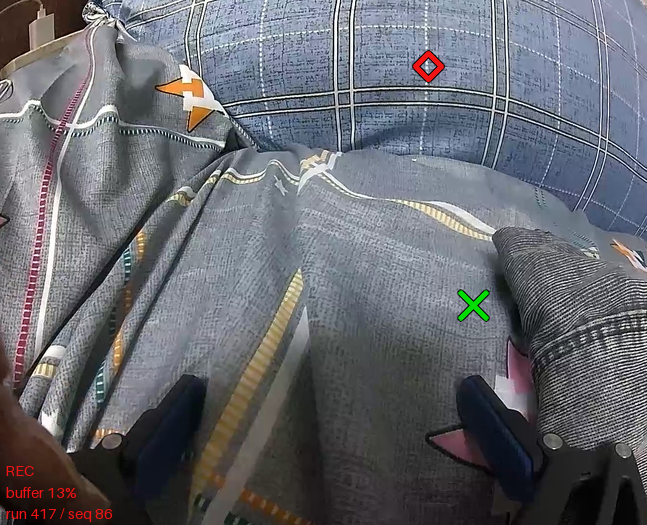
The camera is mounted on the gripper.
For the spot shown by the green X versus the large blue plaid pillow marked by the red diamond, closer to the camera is the spot shown by the green X.
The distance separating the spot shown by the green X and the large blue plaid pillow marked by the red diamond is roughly 23.1 centimeters.
